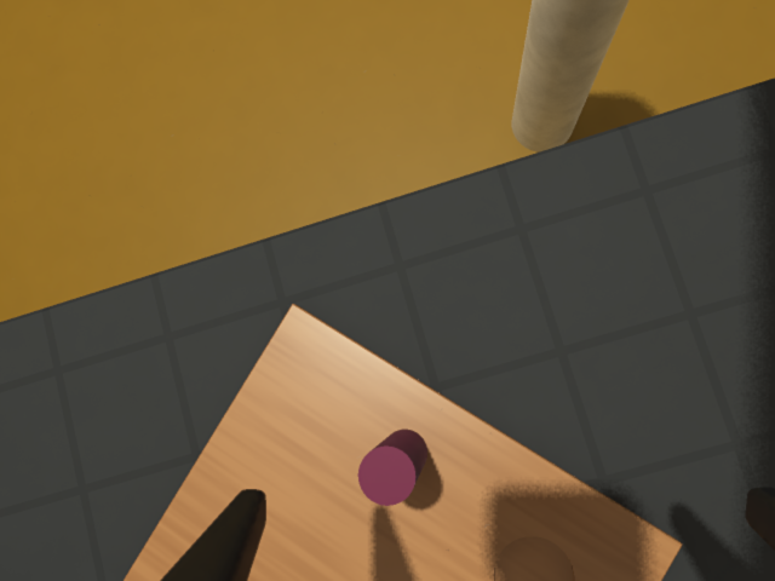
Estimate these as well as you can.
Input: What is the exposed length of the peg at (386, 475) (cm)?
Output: Around 6.1 cm
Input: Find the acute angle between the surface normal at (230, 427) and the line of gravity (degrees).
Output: Around 0°
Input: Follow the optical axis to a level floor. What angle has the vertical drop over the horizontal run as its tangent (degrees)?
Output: Around 80°
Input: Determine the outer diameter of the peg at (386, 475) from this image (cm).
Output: Around 1.9 cm
